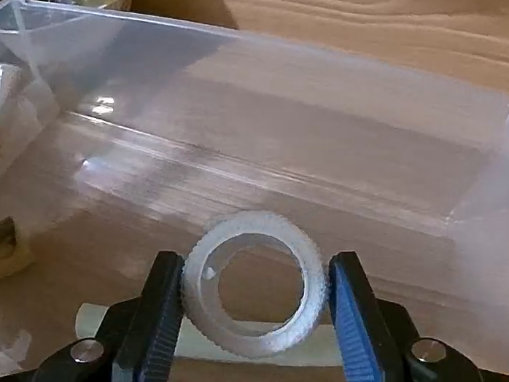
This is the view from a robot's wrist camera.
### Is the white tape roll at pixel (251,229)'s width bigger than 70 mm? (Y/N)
N

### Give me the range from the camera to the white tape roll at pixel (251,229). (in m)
0.114

